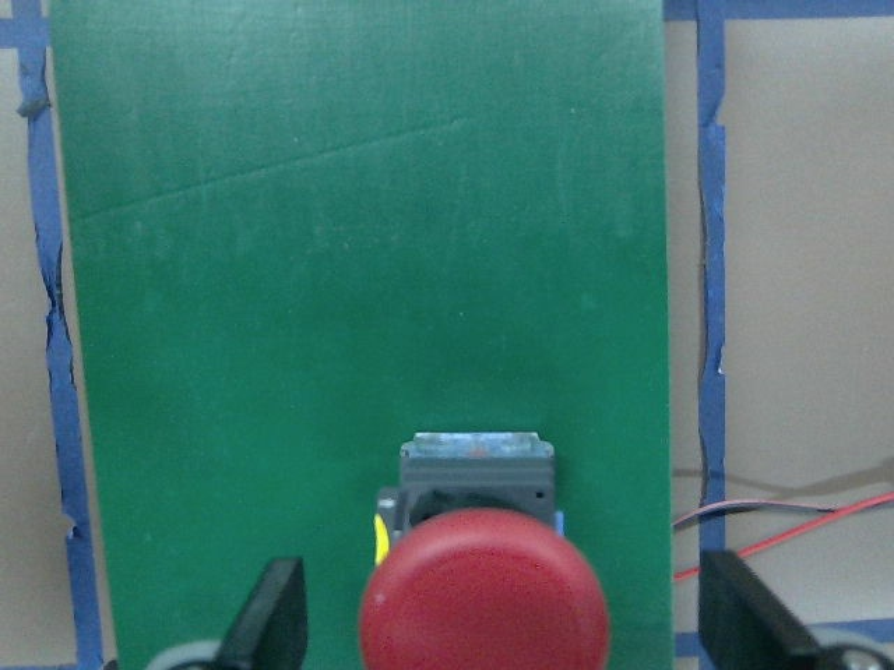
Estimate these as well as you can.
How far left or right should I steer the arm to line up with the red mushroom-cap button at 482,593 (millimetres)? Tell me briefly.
5 mm left to line up with the red mushroom-cap button at 482,593.

